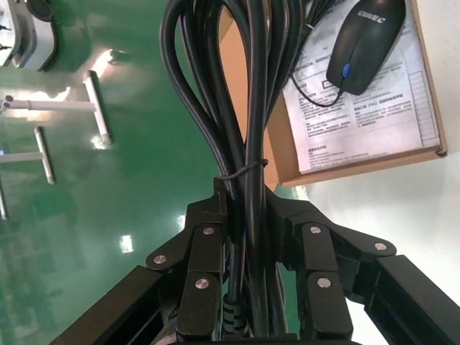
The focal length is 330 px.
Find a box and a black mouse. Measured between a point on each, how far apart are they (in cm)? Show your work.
Box: pixel (282, 174), depth ≈ 43.2 cm
Black mouse: pixel (371, 26), depth ≈ 32.3 cm
Gap in the image plane ≈ 15.8 cm
Depth gap = 43.2 − 32.3 = 10.9 cm
Straight-line distance = √(gap in the image plane² + depth gap²) = √(15.8² + 10.9²) = 19.2 cm
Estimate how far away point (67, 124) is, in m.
2.360
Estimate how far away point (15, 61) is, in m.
2.341
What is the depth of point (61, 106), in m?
1.910
